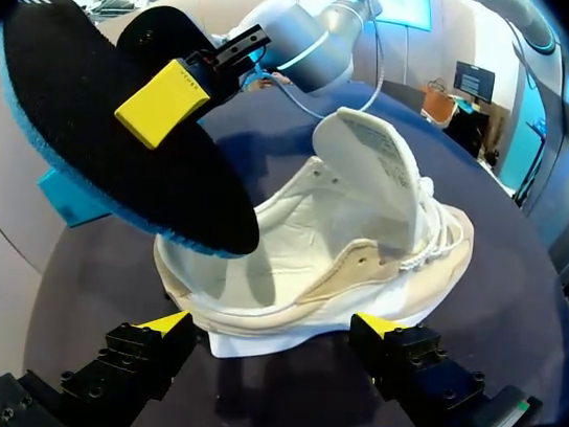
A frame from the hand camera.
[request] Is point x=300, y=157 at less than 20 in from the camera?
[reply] yep
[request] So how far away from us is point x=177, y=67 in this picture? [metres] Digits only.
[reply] 0.070
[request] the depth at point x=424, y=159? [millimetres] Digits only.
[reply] 353
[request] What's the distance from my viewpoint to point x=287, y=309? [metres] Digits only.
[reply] 0.107
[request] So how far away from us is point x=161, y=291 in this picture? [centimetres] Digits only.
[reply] 21.2
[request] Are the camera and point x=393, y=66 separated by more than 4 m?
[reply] nope
